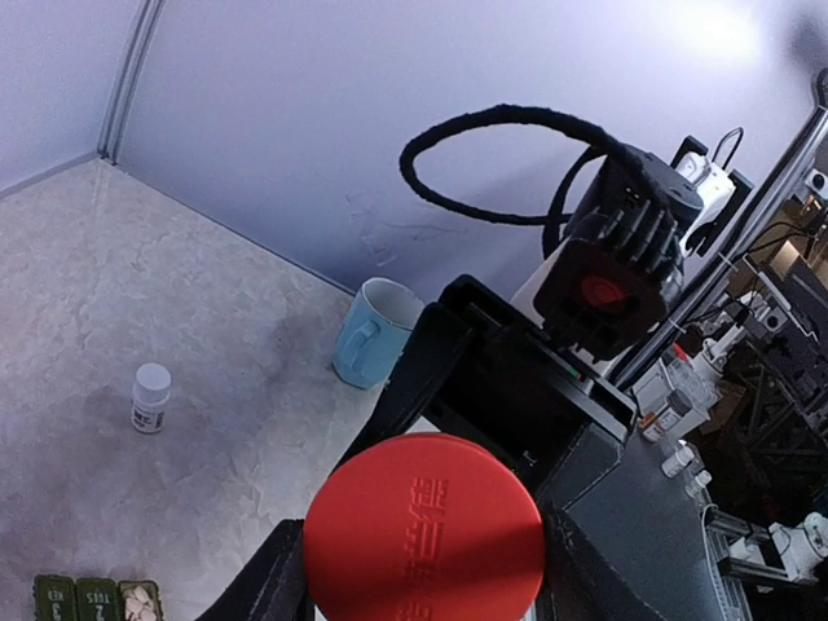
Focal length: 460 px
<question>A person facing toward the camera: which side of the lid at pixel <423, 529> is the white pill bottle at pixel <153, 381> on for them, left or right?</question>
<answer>Right.</answer>
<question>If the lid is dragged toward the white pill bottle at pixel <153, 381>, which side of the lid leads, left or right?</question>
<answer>Left.</answer>
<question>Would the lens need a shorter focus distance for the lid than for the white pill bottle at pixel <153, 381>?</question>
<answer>Yes.</answer>
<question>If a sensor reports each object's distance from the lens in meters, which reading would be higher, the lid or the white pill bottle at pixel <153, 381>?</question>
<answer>The white pill bottle.</answer>
